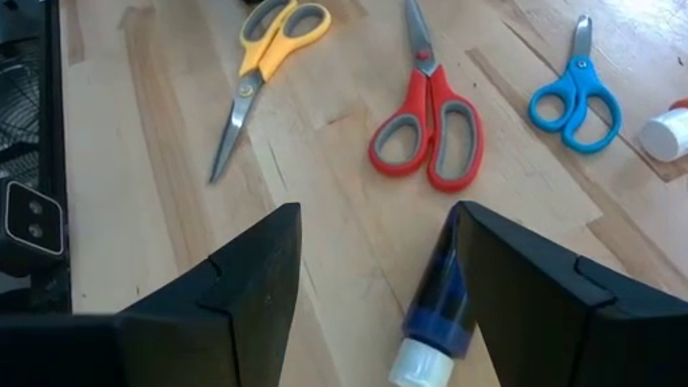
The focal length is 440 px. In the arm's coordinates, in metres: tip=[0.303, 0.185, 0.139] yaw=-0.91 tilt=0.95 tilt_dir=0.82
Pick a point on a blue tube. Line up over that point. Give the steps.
Blue tube: pixel (441, 303)
Where the gripper would land: (422, 324)
Error right in the picture: about 0.010 m
Error up in the picture: about 0.010 m
Picture right, in the arm's axes = (cos(yaw), sin(yaw)) = (cos(-0.91), sin(-0.91)) = (0.614, -0.790)
Picture up, in the arm's axes = (-sin(yaw), cos(yaw)) = (0.790, 0.614)
Move = error right * picture right + error up * picture up = 0.010 * (0.614, -0.790) + 0.010 * (0.790, 0.614) = (0.014, -0.002) m
Target = tip + move = (0.303, 0.185) + (0.014, -0.002) = (0.317, 0.183) m
Length of the move = sqrt(0.014^2 + (-0.002)^2) = 0.014 m
Already lined up (within 0.02 m)? 0.014 < 0.02, so yes
